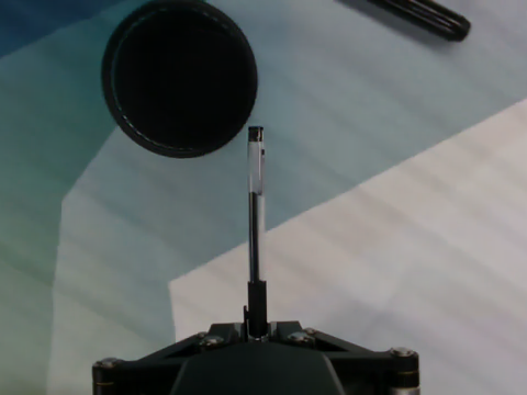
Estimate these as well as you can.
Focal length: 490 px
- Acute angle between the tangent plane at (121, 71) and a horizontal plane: 90 degrees
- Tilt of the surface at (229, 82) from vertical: 89 degrees
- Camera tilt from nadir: 13 degrees
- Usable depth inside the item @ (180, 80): 0.093 meters
